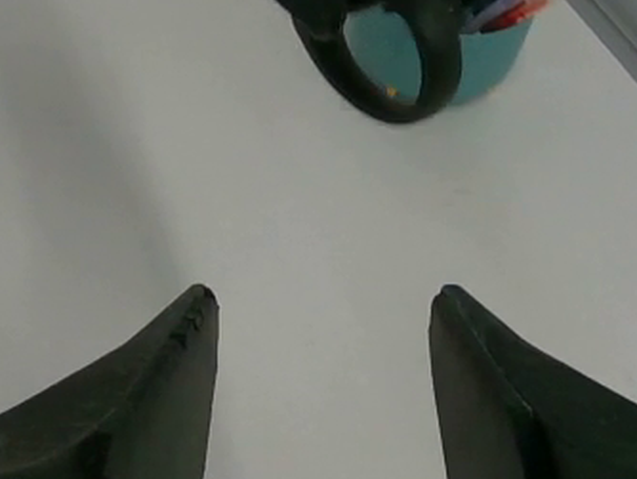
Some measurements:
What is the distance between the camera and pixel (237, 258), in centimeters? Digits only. 53.8
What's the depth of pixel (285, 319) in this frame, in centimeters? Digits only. 51.6
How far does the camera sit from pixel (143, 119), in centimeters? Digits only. 59.9
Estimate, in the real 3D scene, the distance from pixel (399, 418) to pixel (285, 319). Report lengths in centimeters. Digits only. 10.0
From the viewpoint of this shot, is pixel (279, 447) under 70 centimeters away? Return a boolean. true
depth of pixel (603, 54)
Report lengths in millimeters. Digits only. 686
